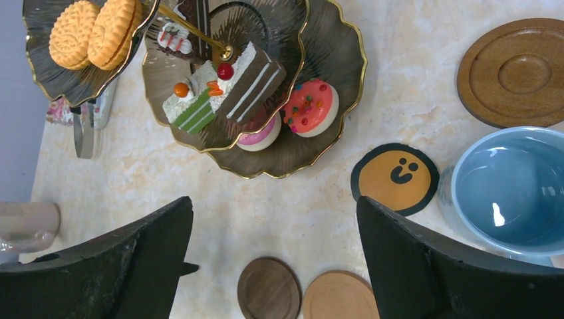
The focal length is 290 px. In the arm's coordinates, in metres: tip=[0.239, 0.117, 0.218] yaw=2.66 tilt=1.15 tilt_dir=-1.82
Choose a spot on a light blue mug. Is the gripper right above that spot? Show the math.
Light blue mug: at (502, 179)
Going straight down, the gripper lands at: (358, 216)
Error right in the picture ≈ 0.139 m
Error up in the picture ≈ 0.032 m
Picture right, in the arm's axes = (cos(yaw), sin(yaw)) = (cos(2.66), sin(2.66)) = (-0.886, 0.463)
Picture up, in the arm's axes = (-sin(yaw), cos(yaw)) = (-0.463, -0.886)
Move = error right · picture right + error up · picture up = 0.139 · (-0.886, 0.463) + 0.032 · (-0.463, -0.886) = (-0.138, 0.036) m
Goal = tip + move = (0.239, 0.117) + (-0.138, 0.036) = (0.101, 0.153) m
Distance to move = √((-0.138)² + 0.036²) = 0.143 m
Lined up (within 0.02 m)? 0.143 ≥ 0.02, so no
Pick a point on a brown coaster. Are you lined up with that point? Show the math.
Brown coaster: at (269, 296)
Going straight down, the gripper lands at: (358, 216)
Error right in the picture ≈ -0.116 m
Error up in the picture ≈ -0.096 m
Picture right, in the arm's axes = (cos(yaw), sin(yaw)) = (cos(2.66), sin(2.66)) = (-0.886, 0.463)
Picture up, in the arm's axes = (-sin(yaw), cos(yaw)) = (-0.463, -0.886)
Move = error right · picture right + error up · picture up = -0.116 · (-0.886, 0.463) + (-0.096) · (-0.463, -0.886) = (0.147, 0.031) m
Goal = tip + move = (0.239, 0.117) + (0.147, 0.031) = (0.386, 0.148) m
Distance to move = √(0.147² + 0.031²) = 0.150 m
Lined up (within 0.02 m)? 0.150 ≥ 0.02, so no
